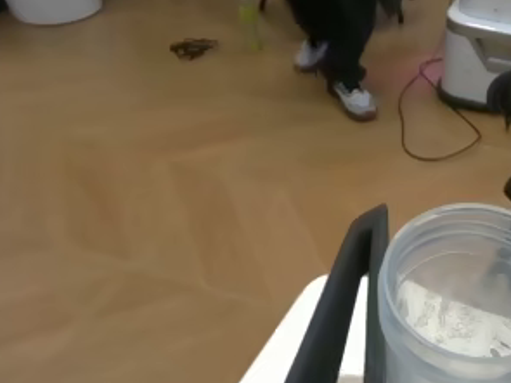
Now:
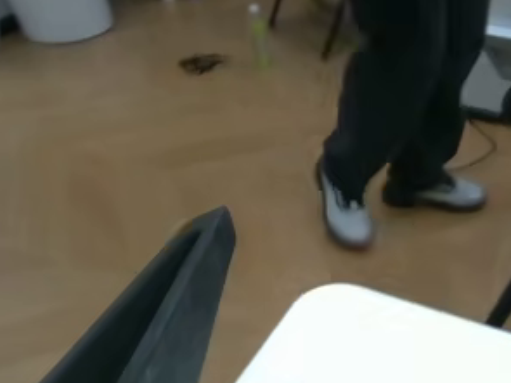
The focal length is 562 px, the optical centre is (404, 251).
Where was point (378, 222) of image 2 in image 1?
hidden
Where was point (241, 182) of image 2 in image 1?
[233, 169]
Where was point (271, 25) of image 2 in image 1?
[260, 9]
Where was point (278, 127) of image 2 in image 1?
[268, 114]
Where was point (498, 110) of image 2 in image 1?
[482, 100]
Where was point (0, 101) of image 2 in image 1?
out of view
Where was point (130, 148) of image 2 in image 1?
[123, 133]
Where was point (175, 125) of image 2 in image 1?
[167, 111]
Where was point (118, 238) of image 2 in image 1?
[114, 222]
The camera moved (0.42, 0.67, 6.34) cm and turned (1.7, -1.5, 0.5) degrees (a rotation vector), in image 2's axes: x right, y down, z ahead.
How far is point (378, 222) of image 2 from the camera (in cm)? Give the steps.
Match in image 1: hidden, so can't triangulate
Depth ≈ 145.2 cm
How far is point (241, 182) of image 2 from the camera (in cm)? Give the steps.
Match in image 1: (233, 169)
Lens distortion: small
Without the rotation = (233, 169) rotated by (-1.7, 1.5, -0.5) degrees = (249, 188)
Disparity in x = 249 - 241 = 8 px, too small to triangulate
Depth ≈ 157.6 cm
